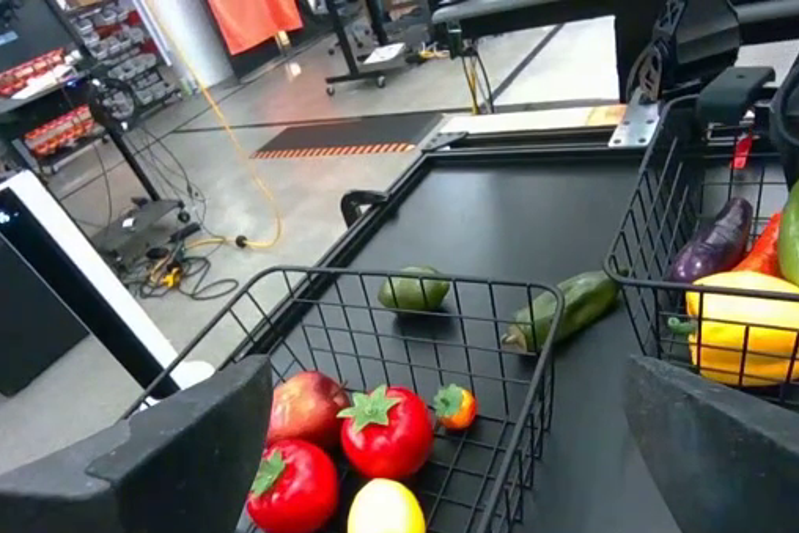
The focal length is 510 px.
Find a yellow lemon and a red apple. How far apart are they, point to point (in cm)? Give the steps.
Yellow lemon: at (386, 519), depth ≈ 32.9 cm
Red apple: at (304, 404), depth ≈ 40.9 cm
Difference across the image ≈ 8.8 cm
Depth difference = 40.9 - 32.9 = 8.0 cm
Distance = √(difference across the image² + depth difference²) = √(8.8² + 8.0²) = 11.9 cm
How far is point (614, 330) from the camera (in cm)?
45.5
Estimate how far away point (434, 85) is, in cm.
383.5
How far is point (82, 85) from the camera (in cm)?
272.4
